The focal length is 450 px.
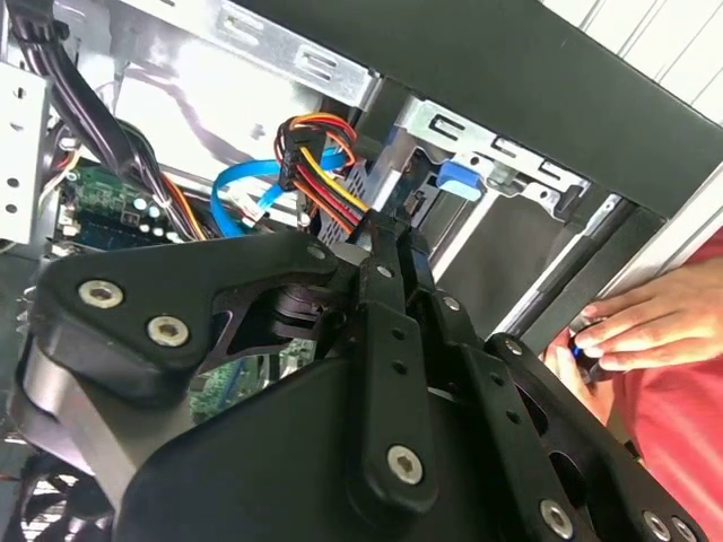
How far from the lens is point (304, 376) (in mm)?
81

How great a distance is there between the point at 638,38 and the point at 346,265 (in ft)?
1.032

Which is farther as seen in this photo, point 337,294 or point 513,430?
point 337,294

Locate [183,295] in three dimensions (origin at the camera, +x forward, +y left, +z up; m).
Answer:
(0.079, 0.031, -0.005)

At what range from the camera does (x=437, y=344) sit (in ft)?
0.371

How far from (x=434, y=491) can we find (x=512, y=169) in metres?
0.139

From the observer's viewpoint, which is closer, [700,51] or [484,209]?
[484,209]

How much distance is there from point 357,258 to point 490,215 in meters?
0.165

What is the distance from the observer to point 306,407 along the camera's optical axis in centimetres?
7.6

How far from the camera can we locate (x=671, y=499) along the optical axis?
8.8cm

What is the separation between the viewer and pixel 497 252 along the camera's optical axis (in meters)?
0.248

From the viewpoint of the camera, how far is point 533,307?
0.671ft

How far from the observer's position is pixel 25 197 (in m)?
0.146

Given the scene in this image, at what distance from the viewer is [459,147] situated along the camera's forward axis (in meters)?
0.153

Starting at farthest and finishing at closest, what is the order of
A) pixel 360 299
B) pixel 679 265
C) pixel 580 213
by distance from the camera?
pixel 679 265 > pixel 580 213 > pixel 360 299

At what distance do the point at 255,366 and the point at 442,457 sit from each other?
0.308 m

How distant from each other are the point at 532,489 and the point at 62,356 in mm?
76

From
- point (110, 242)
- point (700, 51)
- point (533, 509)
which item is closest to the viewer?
point (533, 509)

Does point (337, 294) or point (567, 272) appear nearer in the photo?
point (337, 294)

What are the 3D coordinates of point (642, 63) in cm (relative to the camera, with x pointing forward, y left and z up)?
(32.0, -20.5, 14.8)

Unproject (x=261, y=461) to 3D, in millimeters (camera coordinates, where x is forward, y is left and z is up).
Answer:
(63, 14, -28)

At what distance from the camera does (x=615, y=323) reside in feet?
1.410

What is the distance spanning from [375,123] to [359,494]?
0.370 ft
